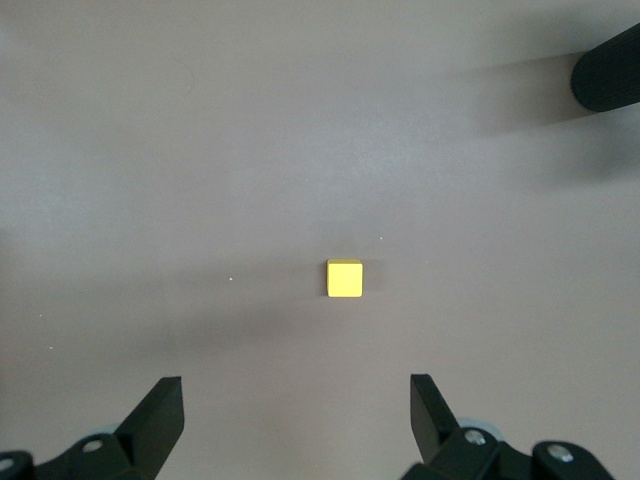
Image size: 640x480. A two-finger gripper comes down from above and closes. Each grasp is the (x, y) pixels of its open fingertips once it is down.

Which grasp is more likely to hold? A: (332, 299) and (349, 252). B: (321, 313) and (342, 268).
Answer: A

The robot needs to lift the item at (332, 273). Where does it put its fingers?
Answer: [[321, 276], [365, 276]]

